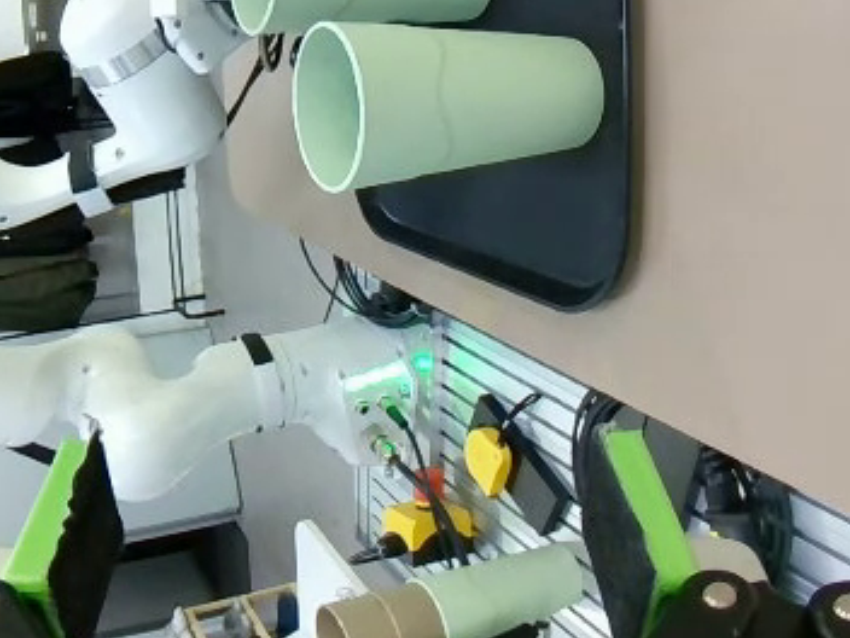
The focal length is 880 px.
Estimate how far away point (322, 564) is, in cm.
121.0
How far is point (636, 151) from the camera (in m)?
0.461
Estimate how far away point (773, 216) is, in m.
0.376
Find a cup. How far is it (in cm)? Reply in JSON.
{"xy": [397, 105], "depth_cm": 41.0}
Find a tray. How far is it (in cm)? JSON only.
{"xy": [530, 225], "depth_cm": 56.0}
